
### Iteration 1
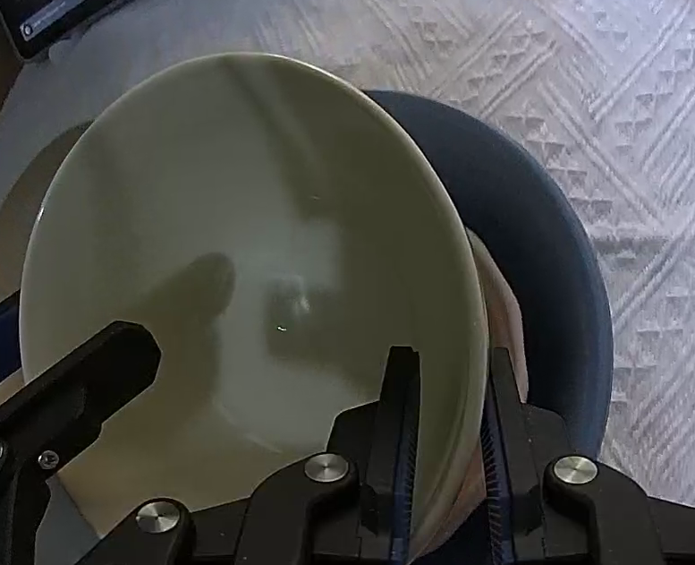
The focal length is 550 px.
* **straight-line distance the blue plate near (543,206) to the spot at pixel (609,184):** 3.7 inches.
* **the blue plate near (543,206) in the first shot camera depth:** 5.1 inches.
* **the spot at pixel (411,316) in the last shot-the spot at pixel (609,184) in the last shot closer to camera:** The spot at pixel (411,316) in the last shot.

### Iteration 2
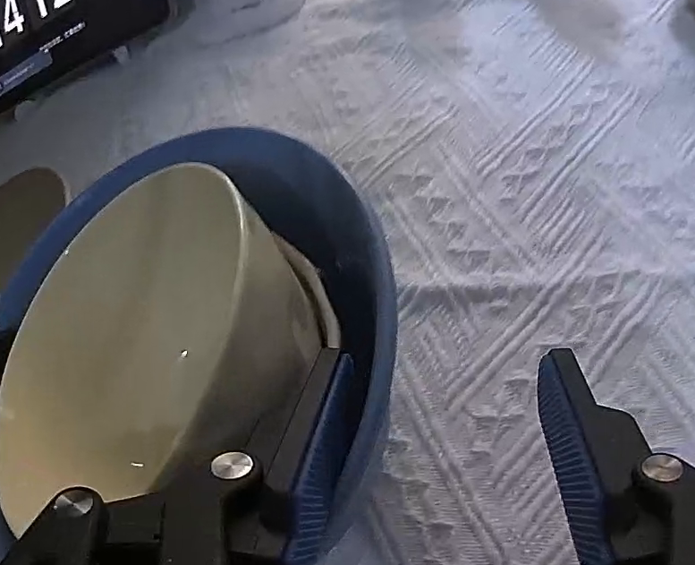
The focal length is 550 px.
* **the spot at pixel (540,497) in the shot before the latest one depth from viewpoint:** 2.9 inches.
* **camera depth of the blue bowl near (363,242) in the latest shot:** 5.3 inches.
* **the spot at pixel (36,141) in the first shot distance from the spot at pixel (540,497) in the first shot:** 18.6 inches.
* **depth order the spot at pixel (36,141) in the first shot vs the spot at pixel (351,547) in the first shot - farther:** The spot at pixel (36,141) in the first shot.
